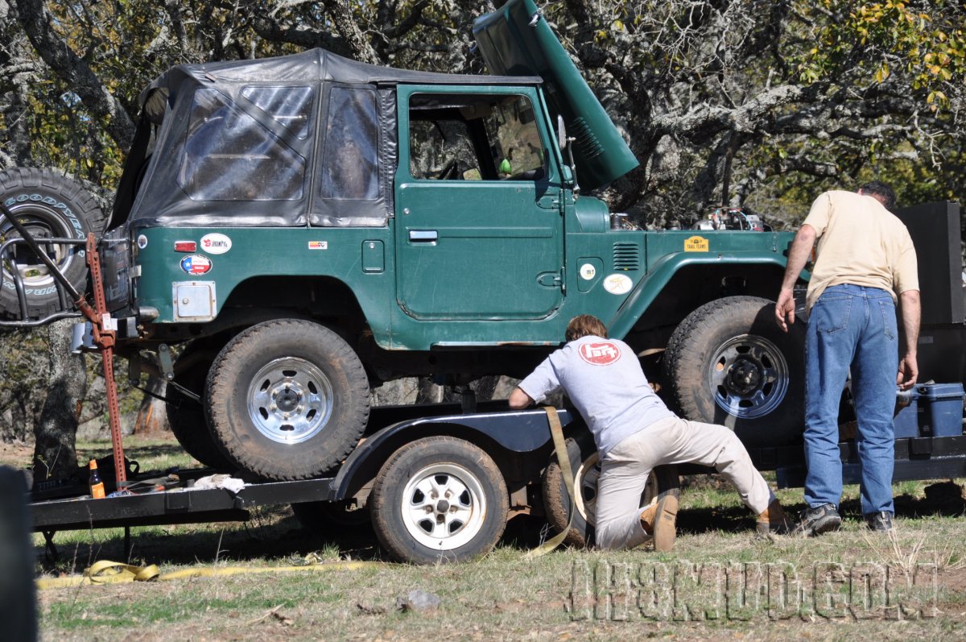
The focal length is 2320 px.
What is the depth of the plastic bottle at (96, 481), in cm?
1279.7
